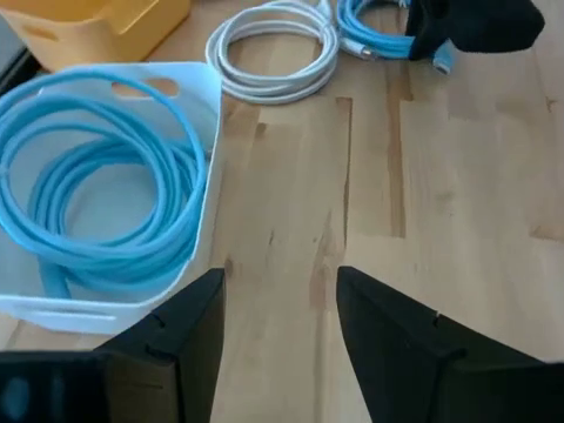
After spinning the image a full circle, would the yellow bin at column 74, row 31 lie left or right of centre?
Left.
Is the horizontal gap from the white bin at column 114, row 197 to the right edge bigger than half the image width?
Yes.
